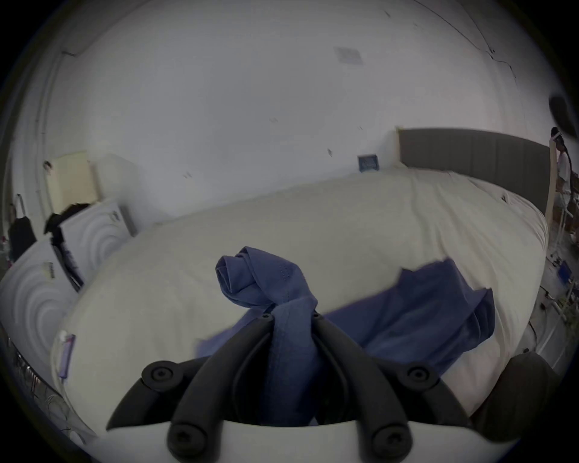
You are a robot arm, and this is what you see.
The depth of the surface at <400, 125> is 105.9 cm.
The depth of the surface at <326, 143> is 106.1 cm.
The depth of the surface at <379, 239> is 37.6 cm.
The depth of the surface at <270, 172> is 108.2 cm.
